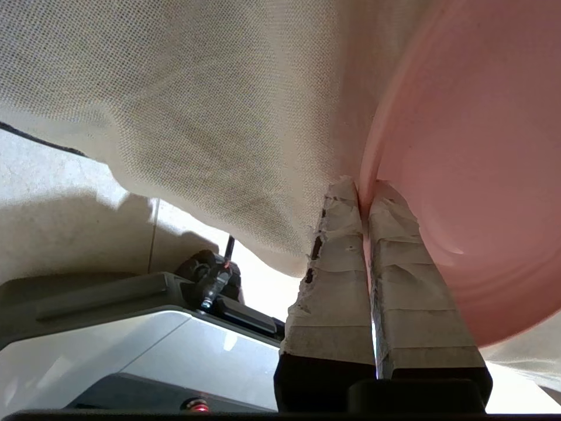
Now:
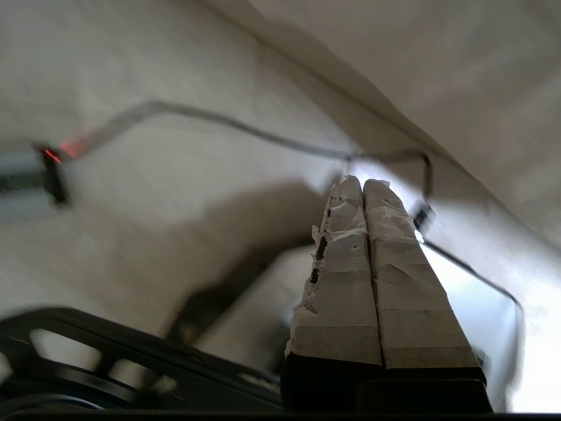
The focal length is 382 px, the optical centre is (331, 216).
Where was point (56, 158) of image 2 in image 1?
out of view
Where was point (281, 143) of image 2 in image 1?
[62, 149]
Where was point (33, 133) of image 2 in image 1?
out of view
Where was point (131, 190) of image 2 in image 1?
out of view
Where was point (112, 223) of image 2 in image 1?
out of view
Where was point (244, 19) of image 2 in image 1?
out of view
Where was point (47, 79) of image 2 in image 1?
out of view
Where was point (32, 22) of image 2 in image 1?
out of view
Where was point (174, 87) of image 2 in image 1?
out of view
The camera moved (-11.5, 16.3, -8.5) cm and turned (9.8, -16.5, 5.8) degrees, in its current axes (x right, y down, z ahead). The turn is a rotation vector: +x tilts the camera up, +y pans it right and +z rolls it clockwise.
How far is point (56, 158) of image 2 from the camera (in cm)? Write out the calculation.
In image 1: out of view, so can't triangulate
Estimated depth ~ 60.8 cm
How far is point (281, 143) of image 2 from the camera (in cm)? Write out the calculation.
In image 1: (62, 149)
Lens distortion: small
With the camera's turn undone = (62, 149) rotated by (-9.8, 16.5, -5.8) degrees = (202, 238)
Disparity in y = 238 - 143 = 95 px
Pixels from centre = 238 - 216 = 22 px
Depth = (focal length * move down - pixels from centre * move ahead) / disparity = (382 * 16.3 - 22 * (-8.5)) / 95 = (6226.6 - (-187)) / 95 = 6413.6 / 95 = 67.5 cm
